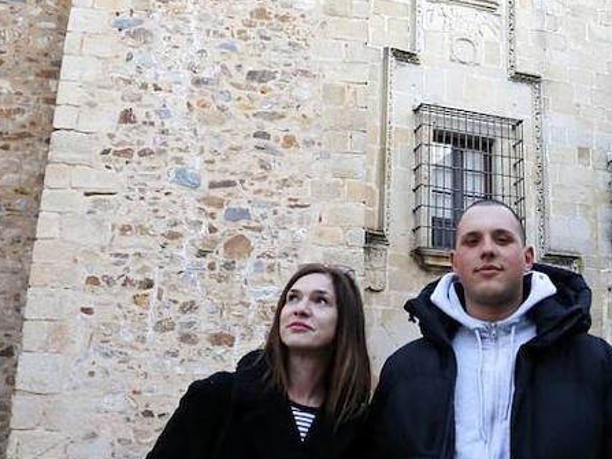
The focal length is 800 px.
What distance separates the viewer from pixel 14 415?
6.85 m

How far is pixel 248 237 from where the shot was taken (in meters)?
7.57

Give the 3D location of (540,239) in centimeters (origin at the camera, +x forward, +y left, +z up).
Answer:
(946, -288, -12)

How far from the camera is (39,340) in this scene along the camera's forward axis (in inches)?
278

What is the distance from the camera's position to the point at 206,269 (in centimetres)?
745

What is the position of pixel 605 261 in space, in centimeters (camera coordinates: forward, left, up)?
(958, -377, -39)

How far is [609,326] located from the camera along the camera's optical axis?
9.24 m

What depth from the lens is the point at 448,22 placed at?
10.2 m

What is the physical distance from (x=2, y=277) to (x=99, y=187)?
1680 mm

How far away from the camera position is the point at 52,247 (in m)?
7.35

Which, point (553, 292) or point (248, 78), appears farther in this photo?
point (248, 78)

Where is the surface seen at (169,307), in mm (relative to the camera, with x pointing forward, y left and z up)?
(7316, 1144, -690)

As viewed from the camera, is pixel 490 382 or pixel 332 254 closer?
pixel 490 382

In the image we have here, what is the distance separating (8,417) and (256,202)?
10.2 feet

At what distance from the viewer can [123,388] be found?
23.1ft

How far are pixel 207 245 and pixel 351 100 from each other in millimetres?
2033

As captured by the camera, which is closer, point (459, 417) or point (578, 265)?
point (459, 417)

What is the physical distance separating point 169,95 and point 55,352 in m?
2.56

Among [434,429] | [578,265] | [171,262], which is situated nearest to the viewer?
[434,429]

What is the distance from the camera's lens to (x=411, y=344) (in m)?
1.99

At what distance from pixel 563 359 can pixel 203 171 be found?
6.16 metres

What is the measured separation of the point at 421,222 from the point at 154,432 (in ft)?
12.6

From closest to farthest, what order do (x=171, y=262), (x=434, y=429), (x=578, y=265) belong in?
(x=434, y=429) < (x=171, y=262) < (x=578, y=265)
